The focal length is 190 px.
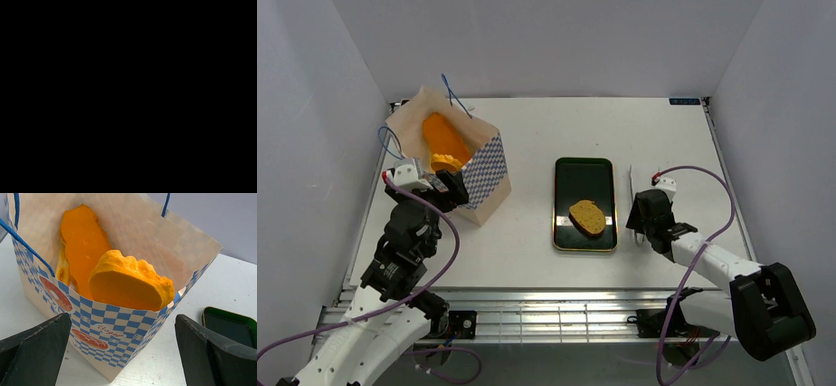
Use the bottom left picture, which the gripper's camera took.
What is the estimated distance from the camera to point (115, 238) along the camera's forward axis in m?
0.38

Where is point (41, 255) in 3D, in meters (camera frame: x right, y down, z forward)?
(-0.169, -0.067, 0.375)

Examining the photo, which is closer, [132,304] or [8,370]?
[8,370]

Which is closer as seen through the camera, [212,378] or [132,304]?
[212,378]

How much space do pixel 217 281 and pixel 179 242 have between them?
1.381ft

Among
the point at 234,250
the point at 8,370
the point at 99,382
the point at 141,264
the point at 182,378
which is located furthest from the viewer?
the point at 234,250

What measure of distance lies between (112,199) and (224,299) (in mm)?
463

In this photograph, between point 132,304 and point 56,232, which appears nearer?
point 132,304

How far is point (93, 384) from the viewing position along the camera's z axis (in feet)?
1.21

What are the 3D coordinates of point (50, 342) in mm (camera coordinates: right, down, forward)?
(-45, 31, 111)

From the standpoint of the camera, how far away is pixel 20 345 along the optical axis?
81 millimetres

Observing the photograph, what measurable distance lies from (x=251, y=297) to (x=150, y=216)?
528 millimetres

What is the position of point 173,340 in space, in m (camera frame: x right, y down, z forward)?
(0.112, 0.127, 0.468)

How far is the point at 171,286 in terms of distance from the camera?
0.15 meters

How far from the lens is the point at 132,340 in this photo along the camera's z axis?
206mm

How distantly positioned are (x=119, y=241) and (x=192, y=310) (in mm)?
297

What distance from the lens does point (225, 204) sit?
0.60 meters

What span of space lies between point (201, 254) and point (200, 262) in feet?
0.04

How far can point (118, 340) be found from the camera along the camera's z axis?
0.707ft

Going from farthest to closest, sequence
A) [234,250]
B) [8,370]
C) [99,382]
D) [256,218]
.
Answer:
[234,250] → [256,218] → [99,382] → [8,370]

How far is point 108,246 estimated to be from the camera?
37.1 cm

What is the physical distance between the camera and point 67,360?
38.1 cm

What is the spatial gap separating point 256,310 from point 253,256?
0.25 m
